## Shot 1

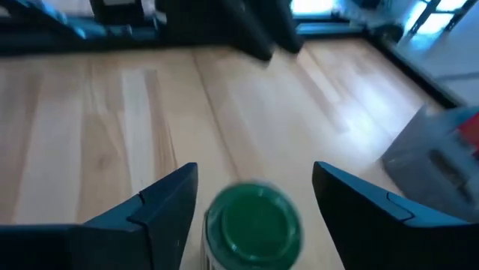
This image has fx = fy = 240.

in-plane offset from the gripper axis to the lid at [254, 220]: left 0cm / down 2cm
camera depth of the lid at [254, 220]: 11cm
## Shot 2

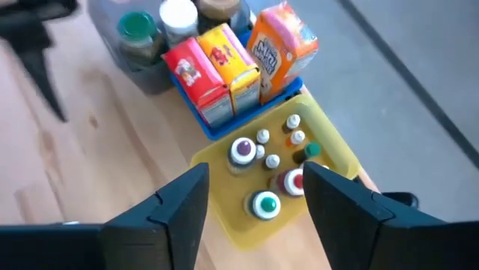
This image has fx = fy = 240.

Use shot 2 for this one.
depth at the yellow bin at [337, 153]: 33cm
